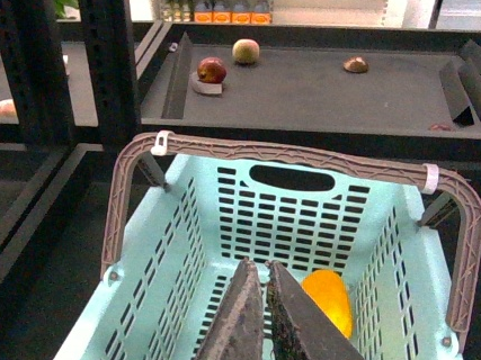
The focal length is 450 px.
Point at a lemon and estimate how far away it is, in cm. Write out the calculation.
Location: (330, 298)
Edge pixels: (313, 272), (353, 319)
Size in pixels = √((353 - 313)² + (319 - 272)²) = 62 px
True size ≈ 7.3 cm
Distance from the camera = focal length × true size / size in pixels = 450 × 7.3 / 62 = 53.0 cm
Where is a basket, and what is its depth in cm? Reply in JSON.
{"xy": [192, 241], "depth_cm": 57.4}
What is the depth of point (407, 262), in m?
0.434
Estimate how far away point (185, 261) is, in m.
0.551
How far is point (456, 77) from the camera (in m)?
1.202
